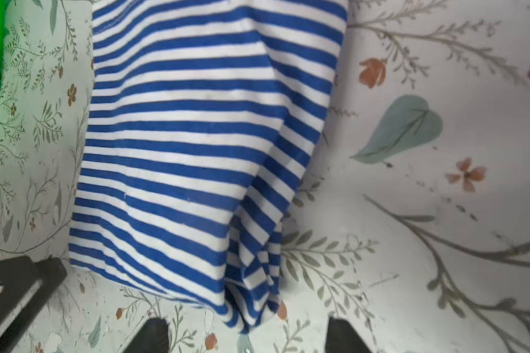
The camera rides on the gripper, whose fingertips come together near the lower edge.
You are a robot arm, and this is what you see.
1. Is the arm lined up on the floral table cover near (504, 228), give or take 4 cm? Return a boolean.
false
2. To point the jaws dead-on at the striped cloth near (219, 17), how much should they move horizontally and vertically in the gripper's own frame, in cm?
Move the gripper 1.1 cm left and 7.0 cm up.
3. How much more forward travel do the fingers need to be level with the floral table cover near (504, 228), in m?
0.022 m or so.
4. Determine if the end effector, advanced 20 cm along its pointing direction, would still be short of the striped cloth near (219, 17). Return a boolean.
false
